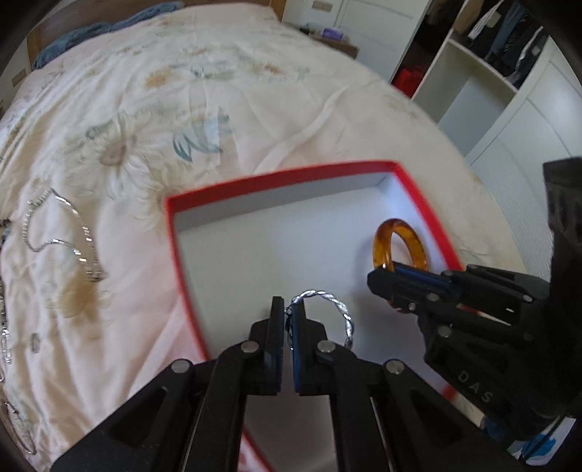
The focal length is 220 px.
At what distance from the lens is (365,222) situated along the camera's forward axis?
189mm

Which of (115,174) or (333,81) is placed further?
(333,81)

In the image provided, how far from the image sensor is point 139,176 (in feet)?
0.528

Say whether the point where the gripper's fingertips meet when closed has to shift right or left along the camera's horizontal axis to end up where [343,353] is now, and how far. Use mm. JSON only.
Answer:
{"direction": "right", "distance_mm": 21}

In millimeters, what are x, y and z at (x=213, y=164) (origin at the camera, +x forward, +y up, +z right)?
(178, 70, -65)

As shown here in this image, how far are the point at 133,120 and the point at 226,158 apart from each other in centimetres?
15.5

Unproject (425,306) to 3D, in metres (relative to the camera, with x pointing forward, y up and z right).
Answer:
(0.097, -0.032, 0.071)

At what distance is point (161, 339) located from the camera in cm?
12.0

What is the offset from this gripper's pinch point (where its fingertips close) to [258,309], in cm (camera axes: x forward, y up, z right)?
(1.2, -0.8, -2.0)

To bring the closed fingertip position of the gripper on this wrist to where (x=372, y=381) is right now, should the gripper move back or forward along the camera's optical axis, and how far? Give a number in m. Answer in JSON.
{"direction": "back", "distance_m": 0.068}

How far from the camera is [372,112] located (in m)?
0.272

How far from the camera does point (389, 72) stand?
0.992 metres

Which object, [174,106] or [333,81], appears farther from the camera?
[333,81]

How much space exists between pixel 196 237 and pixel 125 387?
0.125 m

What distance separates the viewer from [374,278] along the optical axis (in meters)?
0.135

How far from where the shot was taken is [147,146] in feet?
0.578

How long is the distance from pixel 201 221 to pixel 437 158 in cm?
32.0

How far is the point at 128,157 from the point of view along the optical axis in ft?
0.554

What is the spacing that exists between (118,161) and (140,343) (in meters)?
0.174

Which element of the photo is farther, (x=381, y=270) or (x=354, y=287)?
(x=354, y=287)

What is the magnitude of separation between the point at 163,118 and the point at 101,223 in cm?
14.2

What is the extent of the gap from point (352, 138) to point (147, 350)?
0.281m

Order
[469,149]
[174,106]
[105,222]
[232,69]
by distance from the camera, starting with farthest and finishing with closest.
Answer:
[469,149], [232,69], [174,106], [105,222]

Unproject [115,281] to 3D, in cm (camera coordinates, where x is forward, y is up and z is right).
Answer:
(12.8, -2.7, -12.9)

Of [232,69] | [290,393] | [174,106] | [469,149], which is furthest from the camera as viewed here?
[469,149]

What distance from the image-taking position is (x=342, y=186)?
19.1 centimetres

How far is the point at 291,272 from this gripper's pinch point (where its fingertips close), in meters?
0.032
